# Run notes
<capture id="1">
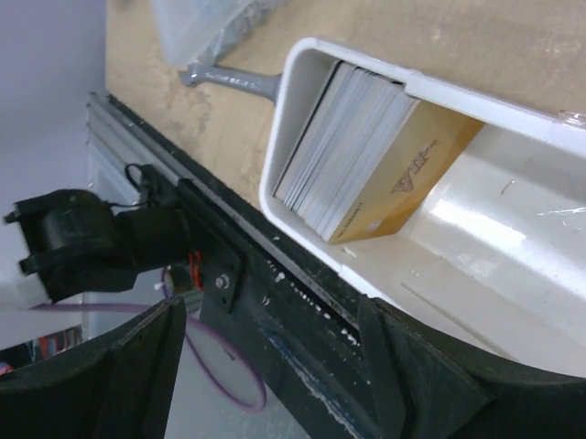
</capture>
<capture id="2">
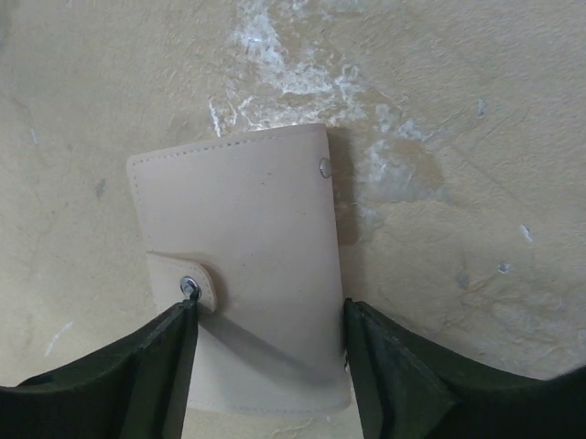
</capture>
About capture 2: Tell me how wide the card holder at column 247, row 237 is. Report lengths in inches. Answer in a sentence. Side to side, the width of the card holder at column 247, row 237 is about 3.0in.
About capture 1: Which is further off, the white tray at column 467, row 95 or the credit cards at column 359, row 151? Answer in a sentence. Checking the white tray at column 467, row 95 against the credit cards at column 359, row 151, the farther from the camera turns out to be the credit cards.
